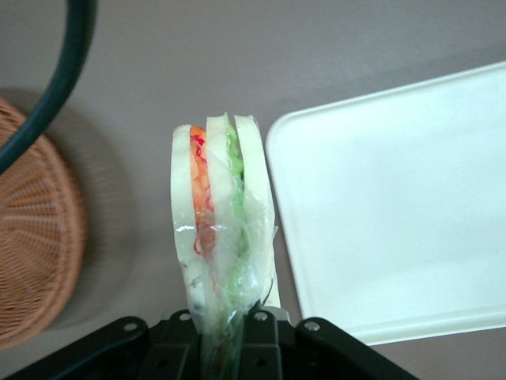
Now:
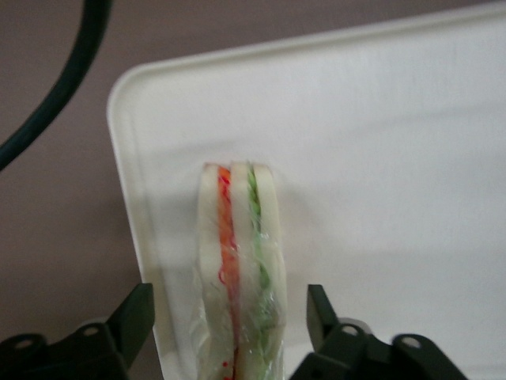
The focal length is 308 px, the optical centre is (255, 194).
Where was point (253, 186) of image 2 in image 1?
moved
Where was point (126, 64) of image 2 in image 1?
[276, 111]
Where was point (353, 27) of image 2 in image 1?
[430, 77]
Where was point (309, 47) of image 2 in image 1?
[401, 92]
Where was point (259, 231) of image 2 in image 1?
moved
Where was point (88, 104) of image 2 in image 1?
hidden
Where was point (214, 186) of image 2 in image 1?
moved
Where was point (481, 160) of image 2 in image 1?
out of view
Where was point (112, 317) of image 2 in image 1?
on the gripper
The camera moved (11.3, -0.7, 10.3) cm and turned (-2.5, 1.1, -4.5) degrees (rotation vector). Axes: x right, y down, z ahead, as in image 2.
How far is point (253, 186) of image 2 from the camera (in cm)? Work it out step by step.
In image 1: it moved, so can't triangulate
Depth ≈ 18.1 cm
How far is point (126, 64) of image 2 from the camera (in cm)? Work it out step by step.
In image 1: (276, 111)
Lens distortion: small
Corrected for the turn = (276, 111) rotated by (2.5, -1.1, 4.5) degrees = (277, 98)
Parallax in x = 277 − 126 = 151 px
Pixels from centre = 277 − 255 = 22 px
Depth = (focal length × move right − pixels from centre × move ahead) ÷ parallax = (308 × 11.3 − 22 × 10.3) ÷ 151 = (3480.4 − 226.6) ÷ 151 = 3253.8 ÷ 151 = 21.5 cm
